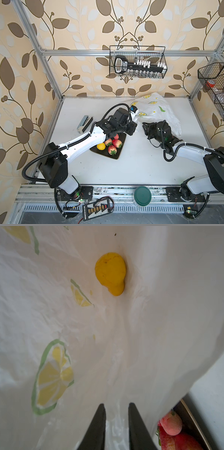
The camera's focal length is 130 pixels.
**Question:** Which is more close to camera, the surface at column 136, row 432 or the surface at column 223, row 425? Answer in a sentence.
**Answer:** Depth-wise, of the surface at column 136, row 432 and the surface at column 223, row 425, the nearer is the surface at column 136, row 432.

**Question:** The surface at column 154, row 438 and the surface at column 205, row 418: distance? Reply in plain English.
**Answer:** Straight-line distance, the surface at column 154, row 438 to the surface at column 205, row 418: 15.0 centimetres.

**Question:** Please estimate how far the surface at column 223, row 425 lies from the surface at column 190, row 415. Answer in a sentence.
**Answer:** The surface at column 190, row 415 lies at a distance from the surface at column 223, row 425 of about 4.0 centimetres.

